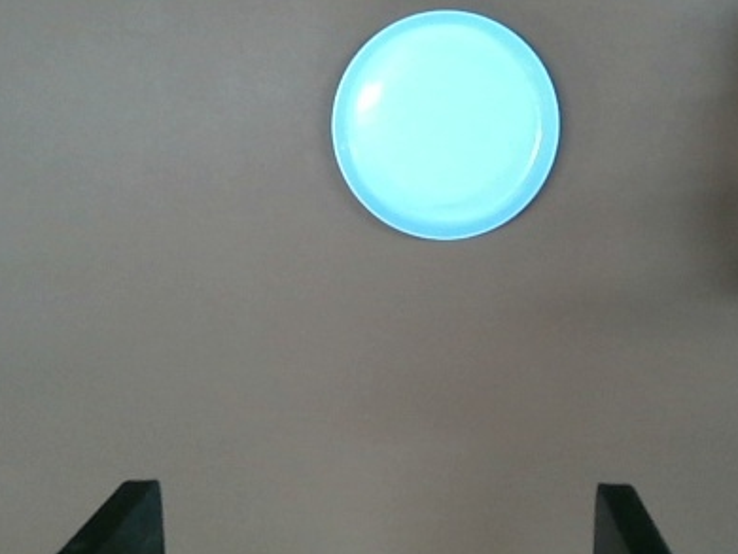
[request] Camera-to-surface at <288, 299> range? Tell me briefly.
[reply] I'd estimate 656 millimeters.
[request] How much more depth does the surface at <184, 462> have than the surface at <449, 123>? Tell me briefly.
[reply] The surface at <184, 462> is farther by 94 millimeters.
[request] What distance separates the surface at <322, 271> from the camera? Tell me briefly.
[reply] 648 millimeters or so.
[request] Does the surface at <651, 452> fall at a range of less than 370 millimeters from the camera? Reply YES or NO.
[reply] NO
